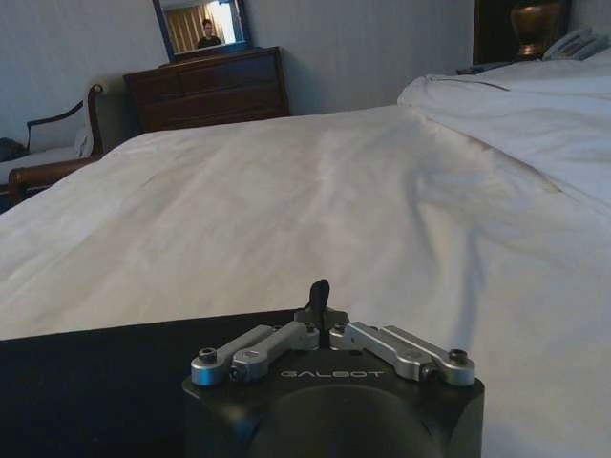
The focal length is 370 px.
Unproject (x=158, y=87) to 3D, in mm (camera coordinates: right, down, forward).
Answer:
(-1046, -1069, 2740)

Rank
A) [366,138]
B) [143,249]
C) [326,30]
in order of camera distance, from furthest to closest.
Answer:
[326,30], [366,138], [143,249]

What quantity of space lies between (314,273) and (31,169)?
5.337 ft

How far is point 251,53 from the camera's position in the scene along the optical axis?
2643 millimetres

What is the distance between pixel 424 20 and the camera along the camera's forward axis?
296.7 cm

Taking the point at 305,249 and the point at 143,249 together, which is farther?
the point at 143,249

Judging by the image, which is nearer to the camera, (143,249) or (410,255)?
(410,255)

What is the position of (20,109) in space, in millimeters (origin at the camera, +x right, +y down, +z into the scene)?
(-2465, -1082, 3257)

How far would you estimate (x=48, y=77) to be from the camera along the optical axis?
315.4 cm

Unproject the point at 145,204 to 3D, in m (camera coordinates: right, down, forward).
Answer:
(-0.290, -0.051, 0.696)

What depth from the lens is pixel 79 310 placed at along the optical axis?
1.381 ft

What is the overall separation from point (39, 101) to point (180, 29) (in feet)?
4.696

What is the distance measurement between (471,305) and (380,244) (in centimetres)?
12.9

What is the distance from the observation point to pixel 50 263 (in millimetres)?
528

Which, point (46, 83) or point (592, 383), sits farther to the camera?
point (46, 83)

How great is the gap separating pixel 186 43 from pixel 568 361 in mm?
3382

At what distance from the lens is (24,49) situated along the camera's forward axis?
3061mm

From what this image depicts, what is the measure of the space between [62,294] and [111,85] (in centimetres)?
262.8

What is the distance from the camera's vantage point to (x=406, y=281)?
1.248 feet

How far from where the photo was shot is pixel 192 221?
597mm

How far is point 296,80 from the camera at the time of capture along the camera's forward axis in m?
3.170

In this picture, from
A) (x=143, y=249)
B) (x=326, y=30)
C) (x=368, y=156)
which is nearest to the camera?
(x=143, y=249)

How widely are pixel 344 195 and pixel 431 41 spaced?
305.2 centimetres
